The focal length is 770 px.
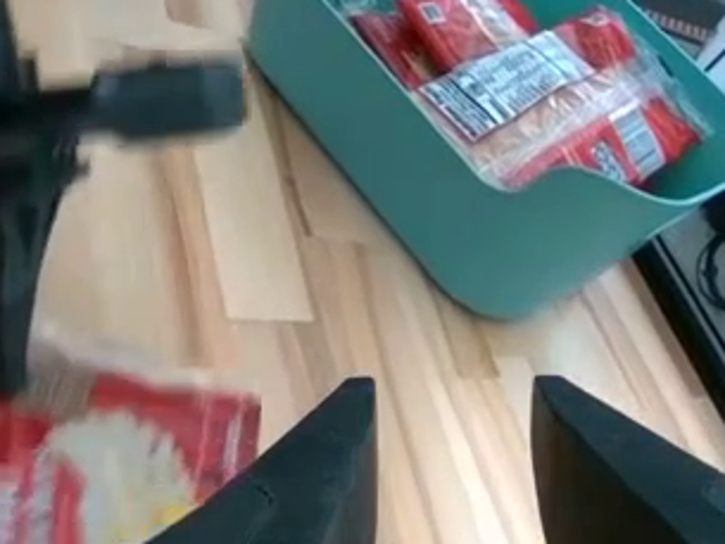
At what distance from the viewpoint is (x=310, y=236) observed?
0.397 meters

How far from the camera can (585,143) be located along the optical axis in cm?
39.0

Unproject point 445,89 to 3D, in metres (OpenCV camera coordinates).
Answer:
(0.042, -0.091, 0.386)

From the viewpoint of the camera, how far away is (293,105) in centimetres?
44.8

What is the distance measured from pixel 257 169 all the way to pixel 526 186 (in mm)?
145

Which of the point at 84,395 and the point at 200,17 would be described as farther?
the point at 200,17

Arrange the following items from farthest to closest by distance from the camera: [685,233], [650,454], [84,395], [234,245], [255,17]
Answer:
[685,233] > [255,17] > [234,245] > [84,395] > [650,454]

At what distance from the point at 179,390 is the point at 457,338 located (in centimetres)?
15.5

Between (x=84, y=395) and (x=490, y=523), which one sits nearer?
(x=84, y=395)

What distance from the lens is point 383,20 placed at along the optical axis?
43.0cm

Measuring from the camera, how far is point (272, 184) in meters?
0.409

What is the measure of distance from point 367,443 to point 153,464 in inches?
8.10

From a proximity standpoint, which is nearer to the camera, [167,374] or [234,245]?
[167,374]

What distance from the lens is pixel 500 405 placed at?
381mm

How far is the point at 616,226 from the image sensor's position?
0.350 m

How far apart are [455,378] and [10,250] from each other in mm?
216

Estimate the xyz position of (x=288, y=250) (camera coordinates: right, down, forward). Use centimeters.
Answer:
(-3.6, -1.1, 38.4)

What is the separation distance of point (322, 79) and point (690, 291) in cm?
27.1

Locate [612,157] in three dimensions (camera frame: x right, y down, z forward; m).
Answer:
(0.130, -0.059, 0.399)

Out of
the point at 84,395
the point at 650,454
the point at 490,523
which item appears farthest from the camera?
the point at 490,523

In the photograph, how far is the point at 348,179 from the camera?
0.437 m

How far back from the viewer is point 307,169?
0.429m

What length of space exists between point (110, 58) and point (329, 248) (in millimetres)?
156
